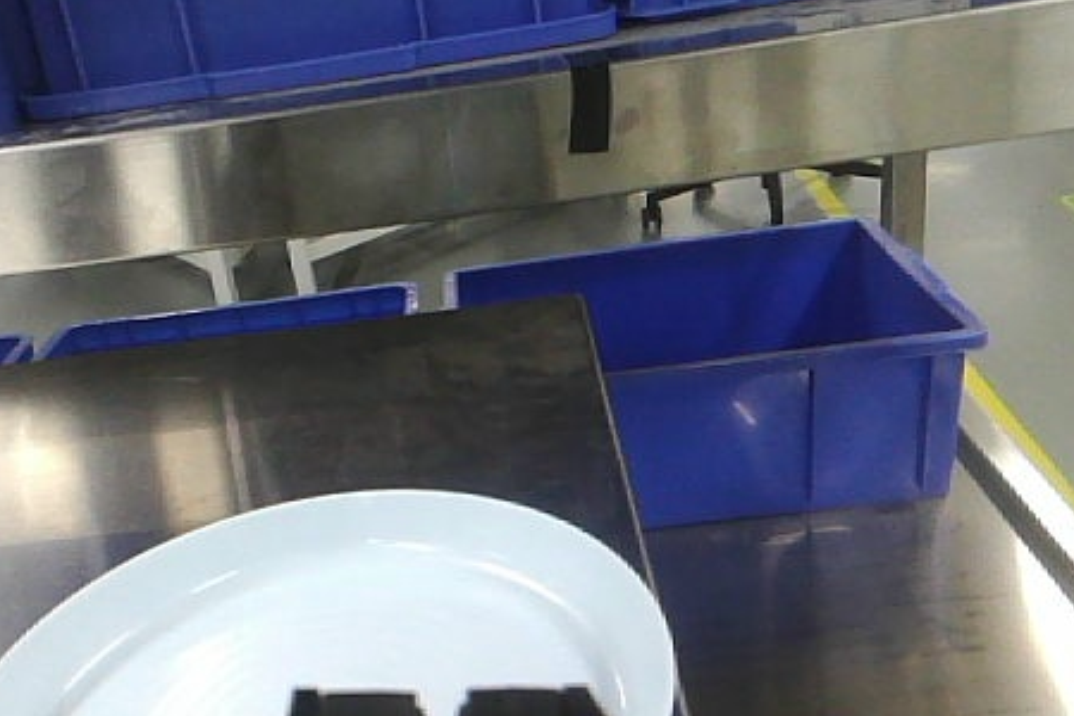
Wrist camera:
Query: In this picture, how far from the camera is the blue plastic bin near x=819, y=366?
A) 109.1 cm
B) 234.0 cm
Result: A
